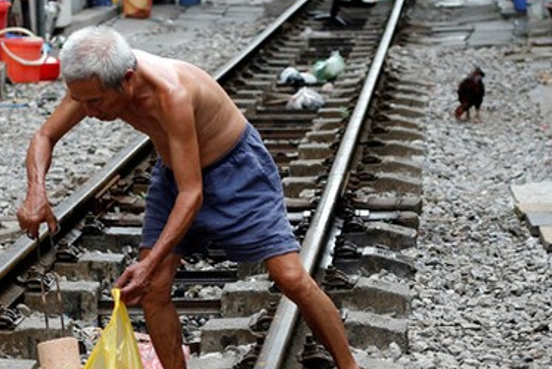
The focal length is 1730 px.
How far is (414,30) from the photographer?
2259 cm

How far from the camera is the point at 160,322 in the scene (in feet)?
20.8

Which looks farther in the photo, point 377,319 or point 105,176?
point 105,176

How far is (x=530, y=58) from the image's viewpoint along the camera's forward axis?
19.1m

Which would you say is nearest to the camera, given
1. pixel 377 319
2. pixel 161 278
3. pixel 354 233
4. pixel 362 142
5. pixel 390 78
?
pixel 161 278

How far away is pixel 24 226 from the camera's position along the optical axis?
242 inches

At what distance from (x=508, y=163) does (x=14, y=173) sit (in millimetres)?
3540

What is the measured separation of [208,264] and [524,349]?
201 cm

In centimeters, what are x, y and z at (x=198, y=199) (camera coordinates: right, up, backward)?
(-27, -5, -597)

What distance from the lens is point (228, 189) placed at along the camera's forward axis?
634cm

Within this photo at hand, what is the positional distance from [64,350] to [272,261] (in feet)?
2.92

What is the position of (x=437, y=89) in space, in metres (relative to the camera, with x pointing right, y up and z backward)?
(1.55, 0.91, -16.73)

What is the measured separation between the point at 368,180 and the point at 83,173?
6.86 ft

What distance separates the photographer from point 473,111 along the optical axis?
598 inches

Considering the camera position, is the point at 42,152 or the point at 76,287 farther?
the point at 76,287

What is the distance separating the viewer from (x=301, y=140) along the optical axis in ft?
42.1

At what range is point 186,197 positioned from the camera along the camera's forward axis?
5.94 m

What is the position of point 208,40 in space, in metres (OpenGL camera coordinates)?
(-0.84, 1.79, -21.66)

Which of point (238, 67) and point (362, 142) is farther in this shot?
point (238, 67)

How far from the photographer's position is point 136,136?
13542 mm

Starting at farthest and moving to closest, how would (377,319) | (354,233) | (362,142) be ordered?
(362,142)
(354,233)
(377,319)

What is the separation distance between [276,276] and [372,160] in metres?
5.17

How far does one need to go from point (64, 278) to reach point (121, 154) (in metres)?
3.10
